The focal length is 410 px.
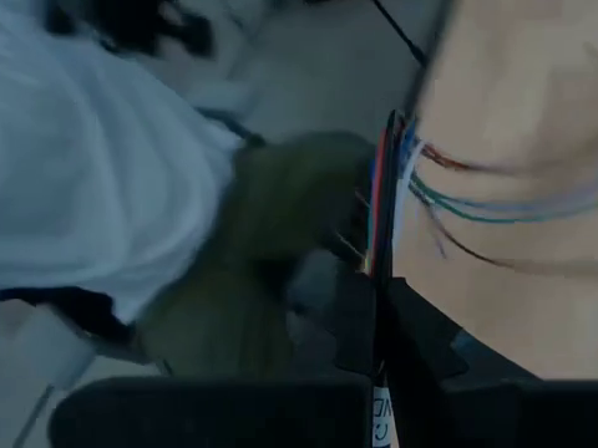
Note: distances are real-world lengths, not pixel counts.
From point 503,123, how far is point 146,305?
2.283ft

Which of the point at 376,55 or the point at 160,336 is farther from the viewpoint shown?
the point at 376,55

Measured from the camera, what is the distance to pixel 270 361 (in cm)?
73.1

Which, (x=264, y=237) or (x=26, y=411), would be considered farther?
(x=26, y=411)

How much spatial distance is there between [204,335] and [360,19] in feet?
6.639

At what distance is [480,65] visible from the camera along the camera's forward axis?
403mm

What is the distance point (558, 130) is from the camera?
31.6cm

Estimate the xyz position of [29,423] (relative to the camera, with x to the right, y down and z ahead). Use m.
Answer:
(-1.155, 0.861, 1.831)

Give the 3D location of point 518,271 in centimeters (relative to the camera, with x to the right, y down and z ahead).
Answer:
(15.9, 3.5, 27.8)

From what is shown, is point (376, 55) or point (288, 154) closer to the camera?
point (288, 154)

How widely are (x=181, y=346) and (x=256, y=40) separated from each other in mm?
2526

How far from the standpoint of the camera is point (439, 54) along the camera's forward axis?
44.8cm

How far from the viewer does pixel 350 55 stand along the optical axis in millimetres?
2067

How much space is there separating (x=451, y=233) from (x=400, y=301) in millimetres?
261

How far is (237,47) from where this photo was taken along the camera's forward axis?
9.364 ft

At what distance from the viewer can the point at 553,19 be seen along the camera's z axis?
0.377 metres

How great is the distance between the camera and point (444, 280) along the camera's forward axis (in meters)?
0.308

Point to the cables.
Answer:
(381, 237)
